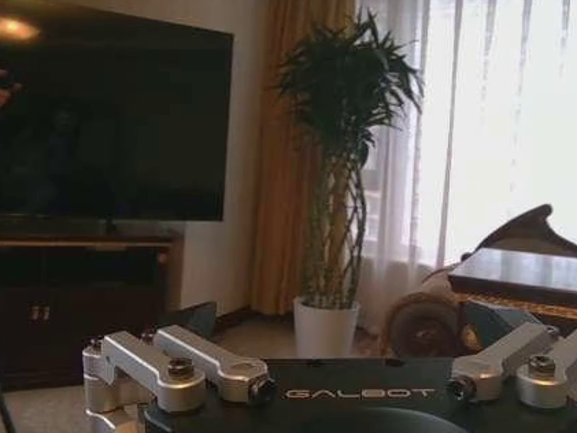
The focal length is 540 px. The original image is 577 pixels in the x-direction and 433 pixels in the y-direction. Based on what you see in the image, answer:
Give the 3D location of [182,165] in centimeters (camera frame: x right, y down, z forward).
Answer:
(-49.3, -24.6, 255.0)

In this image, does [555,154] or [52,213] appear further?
[555,154]

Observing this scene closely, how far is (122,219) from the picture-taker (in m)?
2.473

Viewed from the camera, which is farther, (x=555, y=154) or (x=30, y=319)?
(x=555, y=154)

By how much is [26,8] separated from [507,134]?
2414 millimetres

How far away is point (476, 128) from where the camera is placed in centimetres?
295.4

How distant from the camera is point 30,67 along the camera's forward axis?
2250mm

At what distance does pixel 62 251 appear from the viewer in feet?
7.468

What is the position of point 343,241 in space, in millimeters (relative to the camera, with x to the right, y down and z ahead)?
(276, 122, 2701)

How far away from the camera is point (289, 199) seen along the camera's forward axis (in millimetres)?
3278

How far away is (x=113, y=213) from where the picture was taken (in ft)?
8.047

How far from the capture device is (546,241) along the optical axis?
7.495 ft

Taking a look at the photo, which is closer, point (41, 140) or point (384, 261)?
point (41, 140)

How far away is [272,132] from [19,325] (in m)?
1.734

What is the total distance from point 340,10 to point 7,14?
176.2 centimetres

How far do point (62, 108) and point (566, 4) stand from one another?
2.557 metres

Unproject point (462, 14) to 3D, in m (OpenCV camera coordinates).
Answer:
(0.989, -1.150, 2.950)

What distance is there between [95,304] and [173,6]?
1544mm

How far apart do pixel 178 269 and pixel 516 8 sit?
7.537 feet

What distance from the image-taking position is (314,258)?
8.644 ft

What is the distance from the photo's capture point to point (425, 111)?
3.042m
